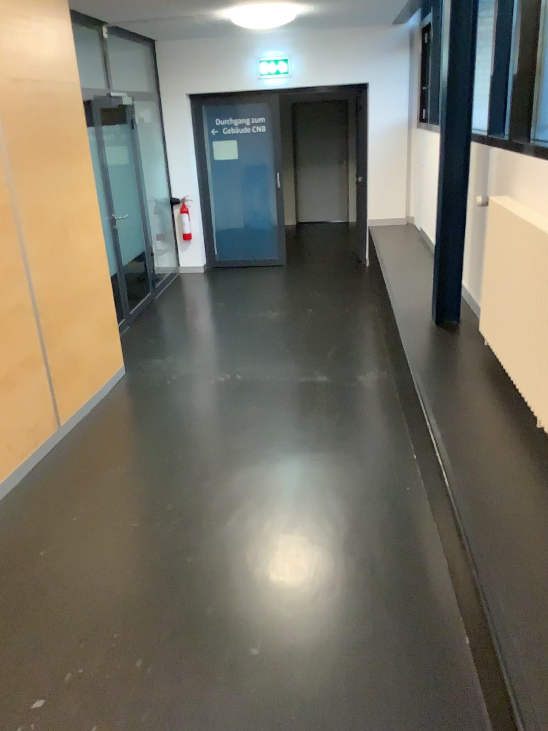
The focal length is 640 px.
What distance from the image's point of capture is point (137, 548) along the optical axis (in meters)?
2.62

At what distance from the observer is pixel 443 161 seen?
417 cm

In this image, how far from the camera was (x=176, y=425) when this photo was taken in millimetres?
3854

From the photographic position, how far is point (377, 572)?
2.39m

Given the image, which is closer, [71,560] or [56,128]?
[71,560]

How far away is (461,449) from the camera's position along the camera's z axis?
2580 mm

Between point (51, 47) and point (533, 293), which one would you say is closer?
point (533, 293)

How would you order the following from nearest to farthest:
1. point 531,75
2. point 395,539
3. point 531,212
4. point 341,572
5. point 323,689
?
point 323,689 → point 341,572 → point 395,539 → point 531,212 → point 531,75

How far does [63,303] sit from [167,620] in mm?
2212

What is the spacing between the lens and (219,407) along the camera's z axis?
13.4ft

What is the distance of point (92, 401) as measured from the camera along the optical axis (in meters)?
4.21

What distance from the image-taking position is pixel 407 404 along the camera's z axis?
12.8 feet

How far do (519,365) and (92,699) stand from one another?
2097mm

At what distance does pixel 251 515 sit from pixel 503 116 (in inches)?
101

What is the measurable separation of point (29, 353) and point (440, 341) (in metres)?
2.31

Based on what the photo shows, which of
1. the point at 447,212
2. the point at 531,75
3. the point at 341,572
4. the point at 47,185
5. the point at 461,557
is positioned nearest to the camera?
the point at 461,557

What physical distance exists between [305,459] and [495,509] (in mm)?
1296

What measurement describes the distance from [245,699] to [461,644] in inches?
26.3

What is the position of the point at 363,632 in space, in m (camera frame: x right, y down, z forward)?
(0.29, 0.87, 2.09)

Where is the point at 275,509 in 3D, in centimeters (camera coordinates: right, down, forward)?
(1, 65, 286)

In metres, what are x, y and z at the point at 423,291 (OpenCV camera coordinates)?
(1.16, -0.58, 4.93)

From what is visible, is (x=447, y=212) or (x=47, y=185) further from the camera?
(x=447, y=212)

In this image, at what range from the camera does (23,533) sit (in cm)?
277
